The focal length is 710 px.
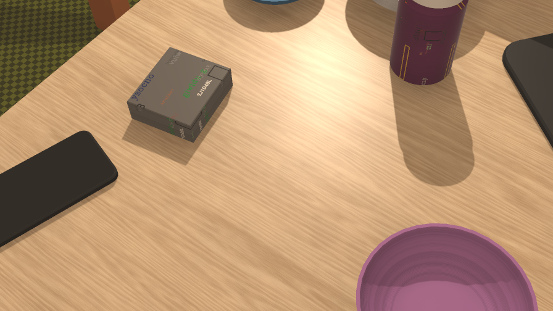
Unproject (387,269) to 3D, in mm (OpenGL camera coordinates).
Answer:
(93, -96, -589)

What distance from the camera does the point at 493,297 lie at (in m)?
0.578

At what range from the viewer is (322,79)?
0.732 metres

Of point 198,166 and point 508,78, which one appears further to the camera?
point 508,78

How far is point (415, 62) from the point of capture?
69.2 centimetres

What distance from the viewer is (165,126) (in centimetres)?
68.9

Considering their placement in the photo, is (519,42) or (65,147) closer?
(65,147)

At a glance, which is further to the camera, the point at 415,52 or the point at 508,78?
the point at 508,78

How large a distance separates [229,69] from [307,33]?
114 millimetres

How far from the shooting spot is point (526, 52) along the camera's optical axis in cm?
73.3

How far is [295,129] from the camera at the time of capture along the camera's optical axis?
69.6cm

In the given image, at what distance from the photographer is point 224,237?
62.8 centimetres

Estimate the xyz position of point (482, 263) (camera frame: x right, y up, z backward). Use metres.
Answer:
(0.172, -0.090, -0.587)

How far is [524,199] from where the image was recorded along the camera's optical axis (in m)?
0.642

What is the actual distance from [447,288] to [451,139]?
159 mm

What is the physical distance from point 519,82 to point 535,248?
0.602 ft

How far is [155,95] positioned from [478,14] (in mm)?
368

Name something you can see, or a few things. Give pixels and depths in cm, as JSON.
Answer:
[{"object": "box", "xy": [180, 94], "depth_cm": 69.0}]
